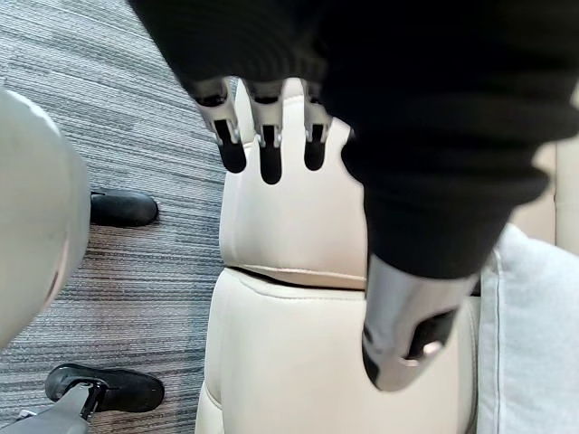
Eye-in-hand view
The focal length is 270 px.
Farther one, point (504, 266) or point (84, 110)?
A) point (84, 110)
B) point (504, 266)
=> A)
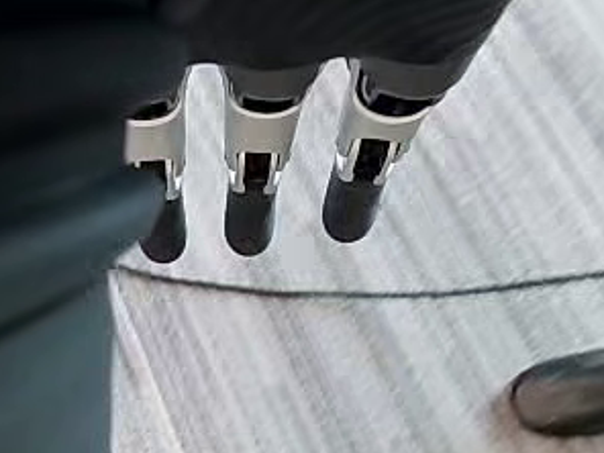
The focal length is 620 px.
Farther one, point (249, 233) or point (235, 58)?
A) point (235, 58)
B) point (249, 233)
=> B)
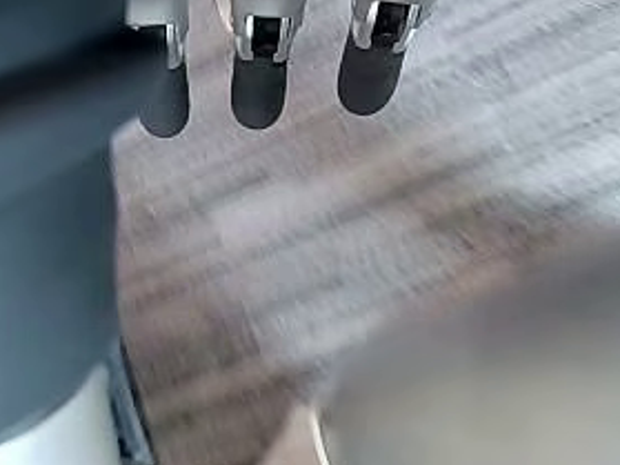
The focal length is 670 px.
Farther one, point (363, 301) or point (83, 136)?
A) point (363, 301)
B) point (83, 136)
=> A)
